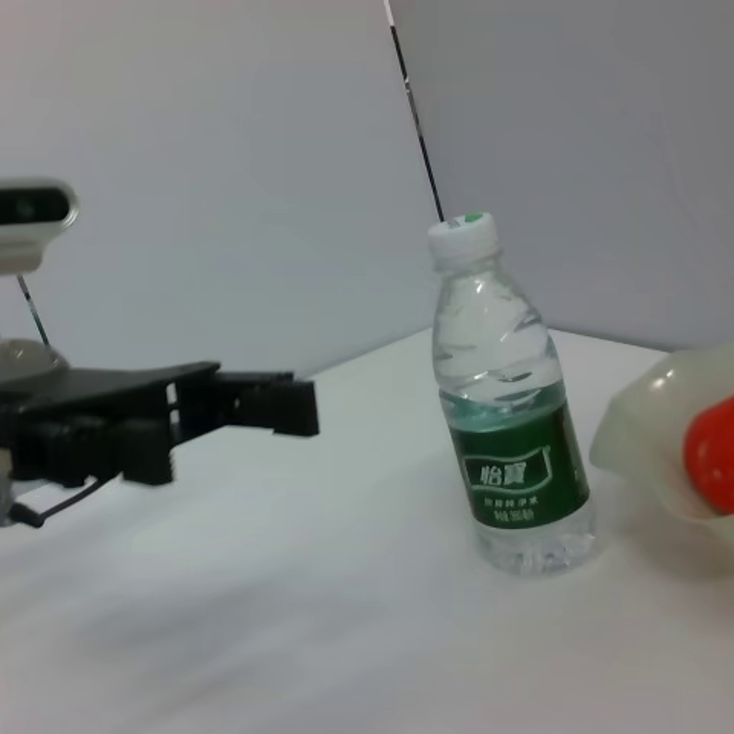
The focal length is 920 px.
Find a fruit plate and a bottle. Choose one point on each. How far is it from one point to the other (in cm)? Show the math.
Fruit plate: at (638, 444), depth ~ 47.6 cm
Bottle: at (494, 358), depth ~ 43.4 cm
Offset across the image ~ 9.3 cm
Depth offset = 47.6 - 43.4 = 4.2 cm
Total distance = sqrt(offset across the image**2 + depth offset**2) = sqrt(9.3**2 + 4.2**2) = 10.2 cm
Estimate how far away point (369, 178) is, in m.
0.894
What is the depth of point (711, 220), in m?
0.612
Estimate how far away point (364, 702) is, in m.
0.412
